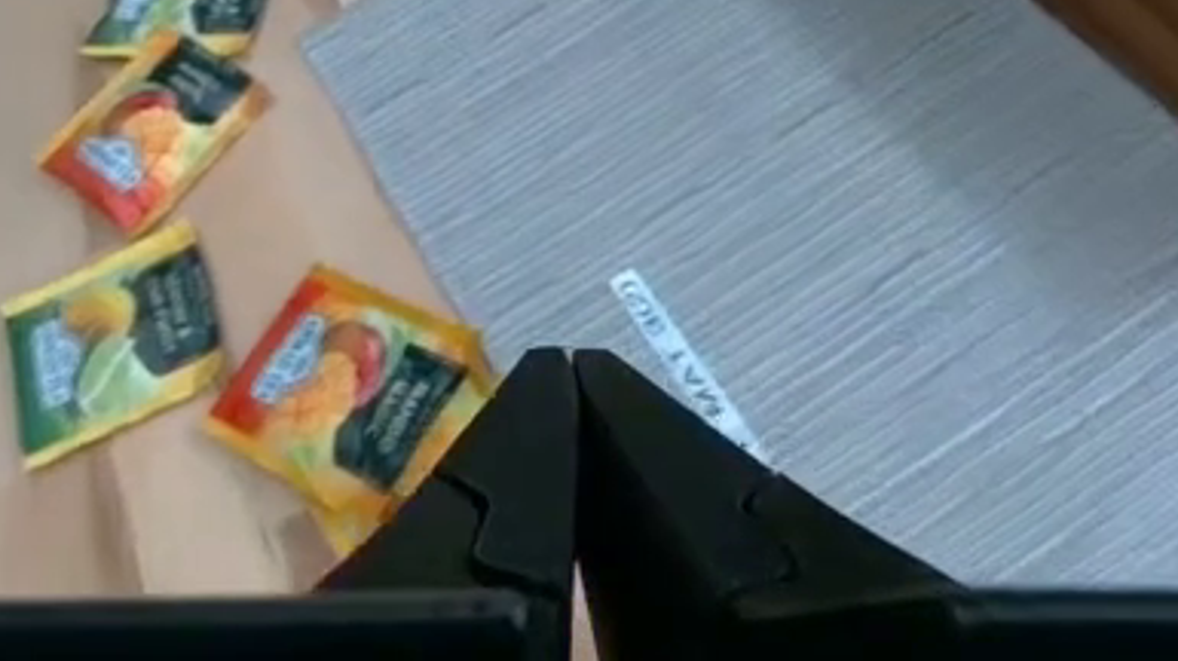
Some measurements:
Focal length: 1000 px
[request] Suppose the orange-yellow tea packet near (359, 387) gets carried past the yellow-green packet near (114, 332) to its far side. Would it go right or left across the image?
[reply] left
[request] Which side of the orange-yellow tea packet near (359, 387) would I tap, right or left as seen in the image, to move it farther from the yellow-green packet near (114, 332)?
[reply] left
